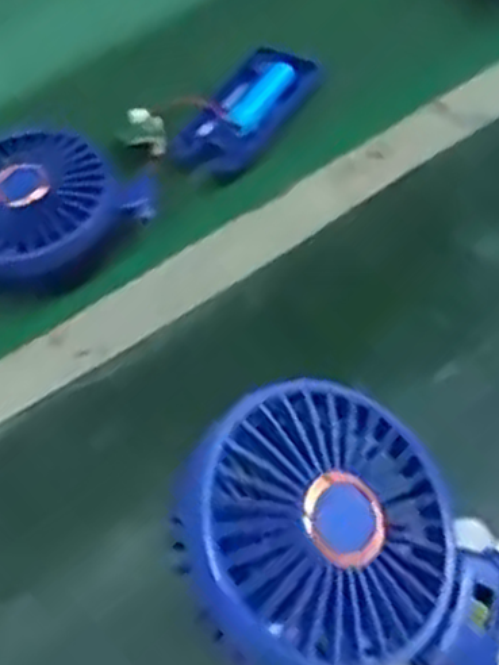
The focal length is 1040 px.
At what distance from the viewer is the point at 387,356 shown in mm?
473

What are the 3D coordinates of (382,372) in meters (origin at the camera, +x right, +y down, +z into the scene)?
(0.060, 0.018, 0.470)

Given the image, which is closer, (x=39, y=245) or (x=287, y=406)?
(x=287, y=406)

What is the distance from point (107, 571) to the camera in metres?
0.427

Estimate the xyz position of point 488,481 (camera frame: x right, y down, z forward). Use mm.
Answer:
(100, 63, 437)

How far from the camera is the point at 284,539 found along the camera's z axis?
0.979 feet

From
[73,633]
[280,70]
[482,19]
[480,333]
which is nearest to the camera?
[73,633]

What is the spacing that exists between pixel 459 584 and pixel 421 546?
1.9cm

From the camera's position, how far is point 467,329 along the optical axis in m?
0.476

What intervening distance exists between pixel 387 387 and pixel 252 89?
205 mm

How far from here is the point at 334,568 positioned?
0.990ft

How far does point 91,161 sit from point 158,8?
0.373 metres

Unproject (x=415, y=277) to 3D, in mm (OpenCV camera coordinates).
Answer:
(78, -26, 486)

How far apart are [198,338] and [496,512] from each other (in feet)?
0.498

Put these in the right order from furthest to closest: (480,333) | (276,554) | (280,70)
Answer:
(280,70)
(480,333)
(276,554)

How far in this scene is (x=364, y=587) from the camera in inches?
11.99

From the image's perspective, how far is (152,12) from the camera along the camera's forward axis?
2.772 ft

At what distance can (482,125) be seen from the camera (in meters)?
0.546

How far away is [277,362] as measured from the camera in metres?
0.469

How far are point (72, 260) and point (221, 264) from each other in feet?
0.244

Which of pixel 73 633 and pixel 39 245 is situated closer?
pixel 73 633

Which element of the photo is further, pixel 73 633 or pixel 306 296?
pixel 306 296

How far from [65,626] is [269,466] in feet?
0.518
